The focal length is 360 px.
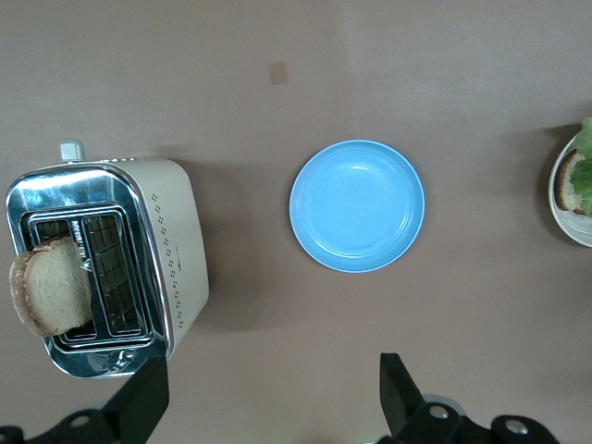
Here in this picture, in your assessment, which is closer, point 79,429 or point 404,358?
point 79,429

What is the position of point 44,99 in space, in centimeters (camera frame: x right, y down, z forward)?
(-37.7, -18.8, 52.7)

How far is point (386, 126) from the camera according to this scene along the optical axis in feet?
1.723

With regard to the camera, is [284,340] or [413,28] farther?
[284,340]

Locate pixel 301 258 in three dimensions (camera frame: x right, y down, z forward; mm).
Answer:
(3, 52, 571)

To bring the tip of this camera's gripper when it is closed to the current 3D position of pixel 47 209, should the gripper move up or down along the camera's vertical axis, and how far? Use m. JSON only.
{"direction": "up", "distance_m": 0.080}

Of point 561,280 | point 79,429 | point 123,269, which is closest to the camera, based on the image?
point 79,429

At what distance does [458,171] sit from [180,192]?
15.96 inches

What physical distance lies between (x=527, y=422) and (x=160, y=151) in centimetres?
54.6

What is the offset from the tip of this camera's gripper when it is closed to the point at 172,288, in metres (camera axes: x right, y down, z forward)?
(-0.139, 0.011, 0.258)

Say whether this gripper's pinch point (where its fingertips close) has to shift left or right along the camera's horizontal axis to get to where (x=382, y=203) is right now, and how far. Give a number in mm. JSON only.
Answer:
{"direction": "right", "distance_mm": 136}

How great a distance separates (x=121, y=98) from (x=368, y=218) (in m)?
0.408

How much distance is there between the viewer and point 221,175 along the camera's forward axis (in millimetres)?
545

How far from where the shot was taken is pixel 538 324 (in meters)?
0.586

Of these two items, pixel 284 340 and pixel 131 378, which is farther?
pixel 284 340

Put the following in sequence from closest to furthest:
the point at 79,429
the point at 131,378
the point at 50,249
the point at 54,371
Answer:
the point at 79,429 < the point at 131,378 < the point at 50,249 < the point at 54,371

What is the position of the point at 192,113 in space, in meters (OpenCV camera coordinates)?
(-0.156, -0.166, 0.527)

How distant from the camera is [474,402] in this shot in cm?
61.9

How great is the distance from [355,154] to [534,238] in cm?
31.2

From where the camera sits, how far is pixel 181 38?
1.660 ft

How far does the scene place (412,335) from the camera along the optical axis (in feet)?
1.950

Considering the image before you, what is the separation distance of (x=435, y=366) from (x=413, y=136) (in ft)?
1.263

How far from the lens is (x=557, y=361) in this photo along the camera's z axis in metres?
0.599

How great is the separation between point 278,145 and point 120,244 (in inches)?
10.30

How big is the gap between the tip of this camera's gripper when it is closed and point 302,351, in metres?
0.467

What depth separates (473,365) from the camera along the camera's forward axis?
1.983 ft

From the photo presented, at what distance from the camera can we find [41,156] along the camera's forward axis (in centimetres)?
54.5
